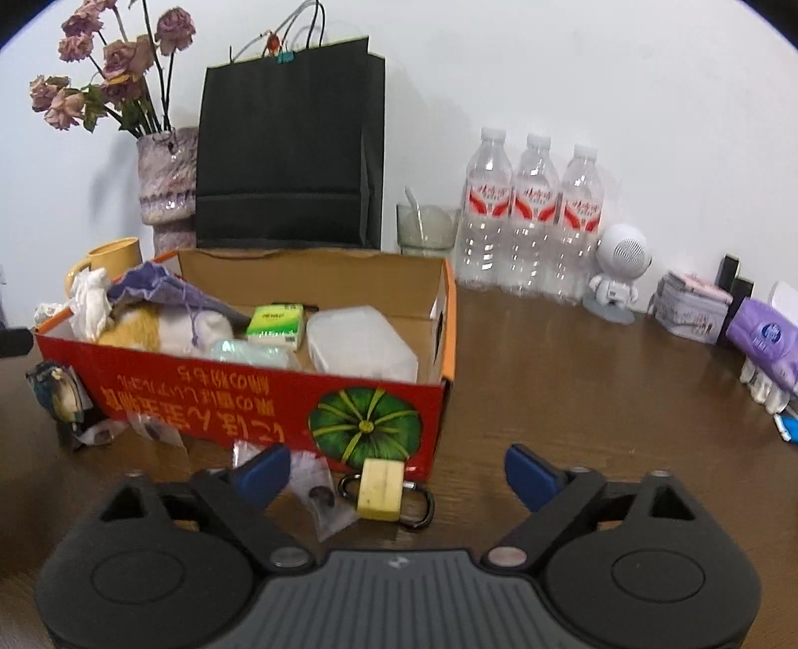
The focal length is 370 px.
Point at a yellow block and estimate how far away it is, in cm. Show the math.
Location: (380, 479)
Endpoints: (359, 487), (402, 492)
Span in pixels = √((402 - 359)² + (492 - 487)²) = 43 px
Real span ≈ 2.2 cm
Depth = focal length × real span / span in pixels = 370 × 2.2 / 43 = 18.9 cm
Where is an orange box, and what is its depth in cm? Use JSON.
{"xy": [347, 420], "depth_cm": 18.5}
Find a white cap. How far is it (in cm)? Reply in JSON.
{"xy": [489, 134], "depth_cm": 40.7}
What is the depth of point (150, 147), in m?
0.39
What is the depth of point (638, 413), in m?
0.28
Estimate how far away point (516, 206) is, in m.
0.43
